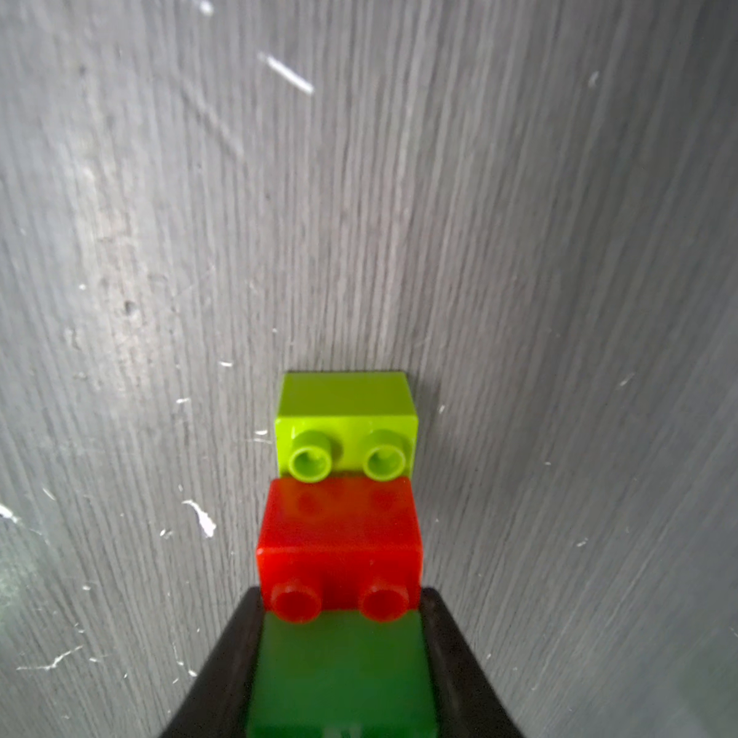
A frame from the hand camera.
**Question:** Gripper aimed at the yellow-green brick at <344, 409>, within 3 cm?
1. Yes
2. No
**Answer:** 2

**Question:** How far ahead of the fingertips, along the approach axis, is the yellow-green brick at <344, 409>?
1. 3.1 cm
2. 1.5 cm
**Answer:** 2

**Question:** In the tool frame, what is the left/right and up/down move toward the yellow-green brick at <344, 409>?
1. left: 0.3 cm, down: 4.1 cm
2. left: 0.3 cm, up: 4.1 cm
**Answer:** 2

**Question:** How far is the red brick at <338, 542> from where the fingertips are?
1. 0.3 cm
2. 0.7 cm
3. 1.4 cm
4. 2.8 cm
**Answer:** 4

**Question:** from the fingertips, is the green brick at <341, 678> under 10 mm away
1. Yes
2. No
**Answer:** 2

